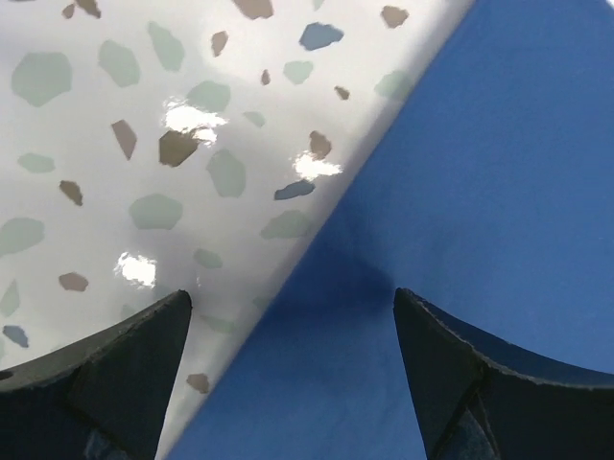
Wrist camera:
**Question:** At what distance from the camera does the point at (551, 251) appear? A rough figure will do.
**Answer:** Its depth is about 167 mm.

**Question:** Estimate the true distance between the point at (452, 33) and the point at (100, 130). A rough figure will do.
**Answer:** The distance is about 136 mm.

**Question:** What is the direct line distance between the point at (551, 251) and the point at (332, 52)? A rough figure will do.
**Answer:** They're about 128 mm apart.

